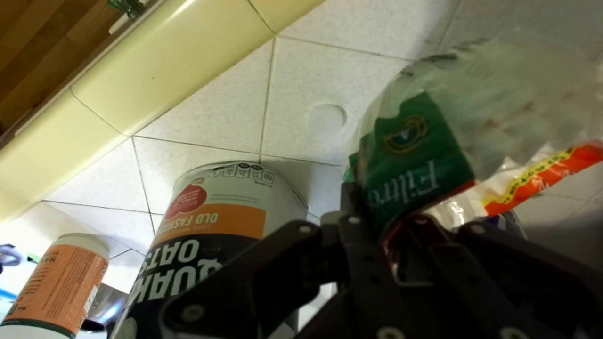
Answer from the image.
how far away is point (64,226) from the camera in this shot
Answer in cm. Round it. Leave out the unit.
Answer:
39
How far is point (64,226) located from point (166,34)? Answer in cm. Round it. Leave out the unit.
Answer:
29
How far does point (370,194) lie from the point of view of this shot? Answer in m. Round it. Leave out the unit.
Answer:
0.13
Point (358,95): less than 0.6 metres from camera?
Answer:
yes
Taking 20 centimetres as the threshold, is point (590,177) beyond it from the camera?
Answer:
yes
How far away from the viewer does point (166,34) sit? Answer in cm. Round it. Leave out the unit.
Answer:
23
